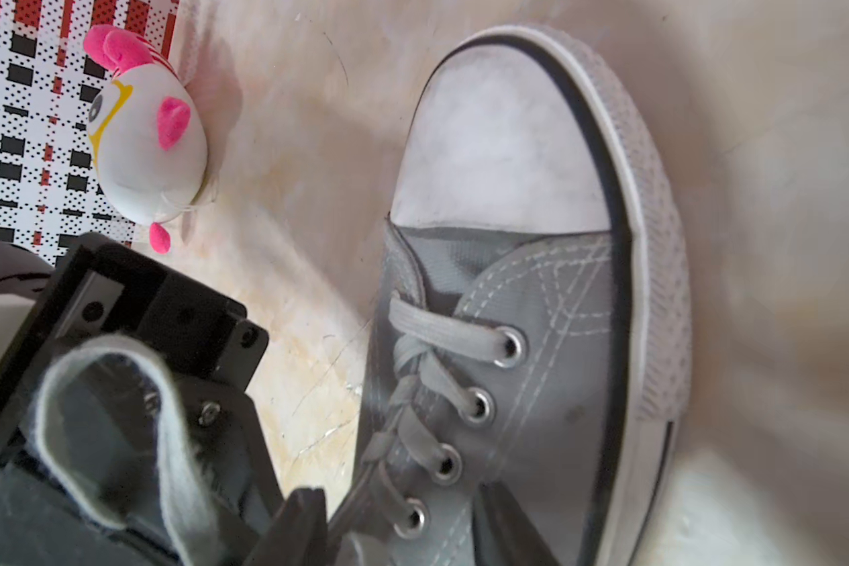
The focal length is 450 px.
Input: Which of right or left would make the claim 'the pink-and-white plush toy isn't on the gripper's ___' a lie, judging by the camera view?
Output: Left
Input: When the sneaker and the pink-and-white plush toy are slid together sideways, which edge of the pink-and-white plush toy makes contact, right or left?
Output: Right
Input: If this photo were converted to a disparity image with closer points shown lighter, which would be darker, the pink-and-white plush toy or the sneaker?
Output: The pink-and-white plush toy
